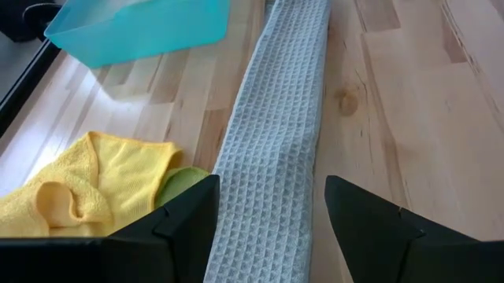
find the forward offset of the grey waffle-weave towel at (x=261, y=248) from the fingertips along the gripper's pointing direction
4.8 centimeters

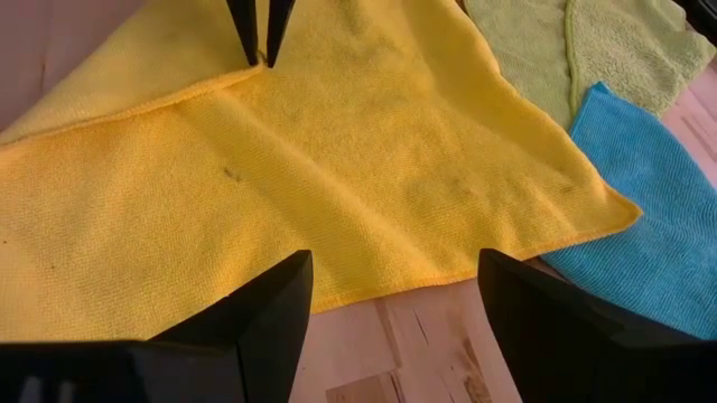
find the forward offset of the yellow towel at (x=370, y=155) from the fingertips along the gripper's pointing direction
15.4 centimeters

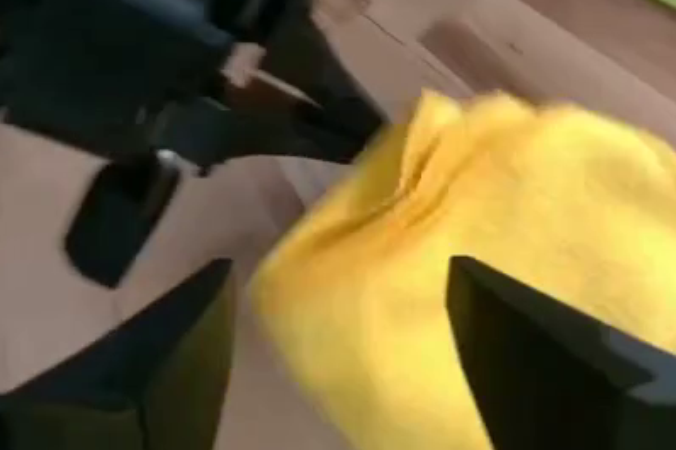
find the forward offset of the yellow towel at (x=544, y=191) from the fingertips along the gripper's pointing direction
8.5 centimeters

